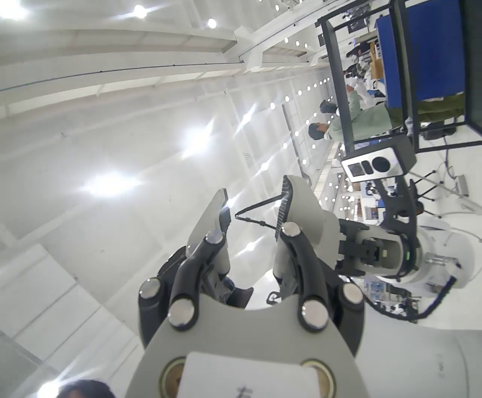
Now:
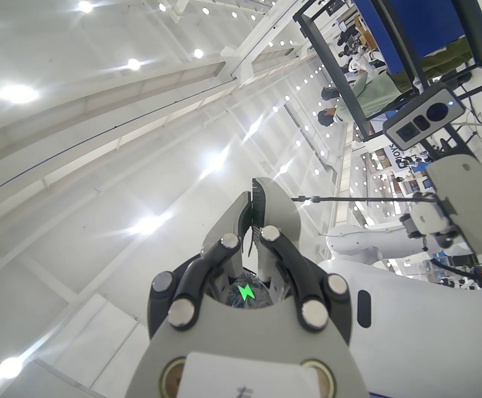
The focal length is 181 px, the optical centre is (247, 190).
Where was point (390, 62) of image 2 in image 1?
[390, 96]
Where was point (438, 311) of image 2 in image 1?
[372, 334]
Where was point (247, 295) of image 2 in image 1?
hidden
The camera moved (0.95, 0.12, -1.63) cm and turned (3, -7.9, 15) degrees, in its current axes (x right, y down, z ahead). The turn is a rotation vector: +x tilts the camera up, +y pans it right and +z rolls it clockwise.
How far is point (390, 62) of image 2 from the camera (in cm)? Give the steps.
In image 1: (390, 96)
Lens distortion: too large to triangulate
Estimated depth ≈ 127.4 cm
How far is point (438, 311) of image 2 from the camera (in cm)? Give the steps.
In image 1: (372, 334)
Lens distortion: too large to triangulate
Estimated depth ≈ 29.1 cm
